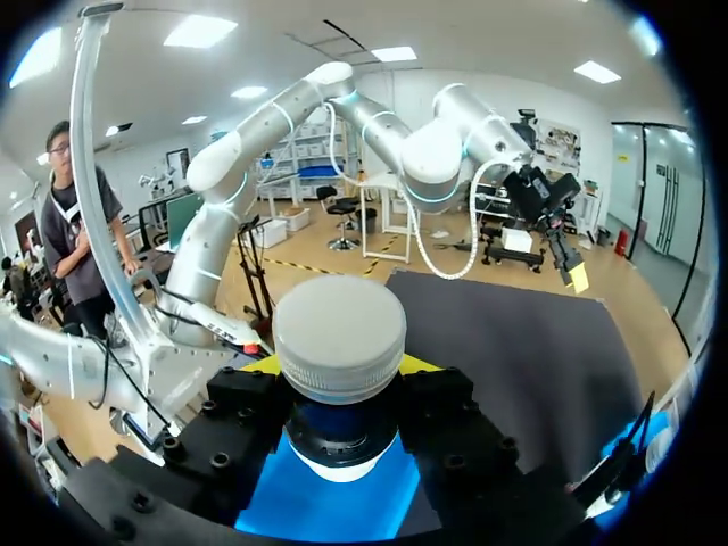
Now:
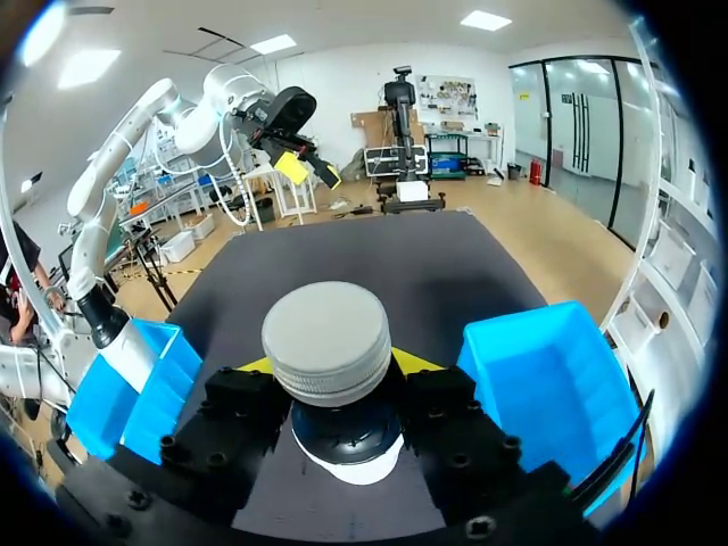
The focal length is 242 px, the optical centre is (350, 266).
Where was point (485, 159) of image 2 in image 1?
[579, 218]
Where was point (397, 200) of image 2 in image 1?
[500, 246]
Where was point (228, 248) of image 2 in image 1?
[397, 288]
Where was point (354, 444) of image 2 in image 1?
moved
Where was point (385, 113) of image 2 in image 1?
hidden
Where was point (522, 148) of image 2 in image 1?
[614, 213]
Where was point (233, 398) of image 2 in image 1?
on the gripper
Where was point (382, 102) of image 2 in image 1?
hidden
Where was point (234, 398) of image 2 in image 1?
on the gripper
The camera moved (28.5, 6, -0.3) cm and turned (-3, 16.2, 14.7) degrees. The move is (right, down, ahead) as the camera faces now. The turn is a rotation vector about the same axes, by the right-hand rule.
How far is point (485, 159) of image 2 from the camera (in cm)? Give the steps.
Same point in image 1: (579, 218)
Lens distortion: too large to triangulate
Depth: about 367.0 cm
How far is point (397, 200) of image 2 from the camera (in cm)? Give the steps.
Same point in image 1: (500, 246)
Lens distortion: too large to triangulate
Depth: about 241.2 cm
